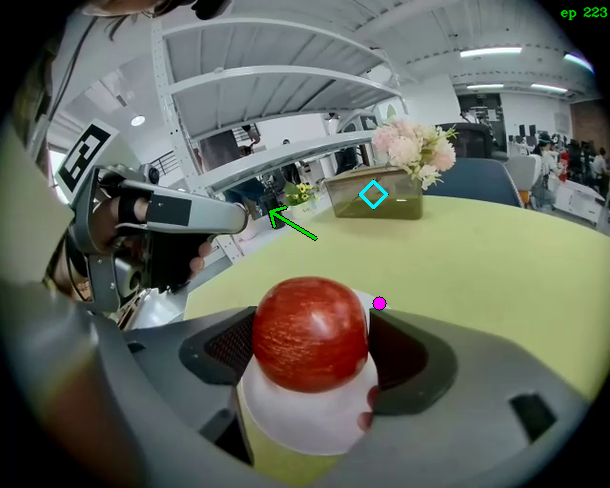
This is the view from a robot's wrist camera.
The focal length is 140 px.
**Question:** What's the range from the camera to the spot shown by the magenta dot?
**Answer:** 0.135m

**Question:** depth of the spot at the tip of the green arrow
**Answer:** 0.697m

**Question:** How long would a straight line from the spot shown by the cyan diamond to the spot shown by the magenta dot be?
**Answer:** 0.210m

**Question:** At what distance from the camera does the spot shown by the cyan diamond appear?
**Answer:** 0.266m

